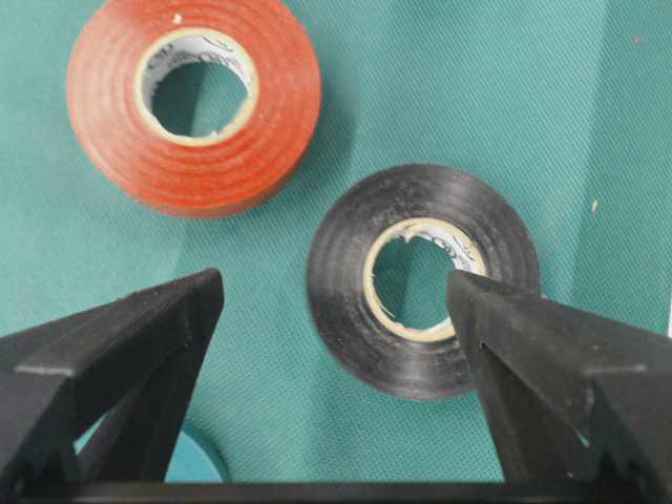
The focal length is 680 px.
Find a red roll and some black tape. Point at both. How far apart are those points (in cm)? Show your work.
Red roll: at (221, 173), depth ~ 19.7 cm
Black tape: at (412, 370), depth ~ 19.5 cm
Offset across the image ~ 7.9 cm
Depth offset = 19.7 - 19.5 = 0.2 cm
Straight-line distance = sqrt(offset across the image**2 + depth offset**2) = sqrt(7.9**2 + 0.2**2) = 7.9 cm
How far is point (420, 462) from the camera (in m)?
0.211
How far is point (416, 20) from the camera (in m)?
0.229
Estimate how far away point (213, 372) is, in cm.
20.9
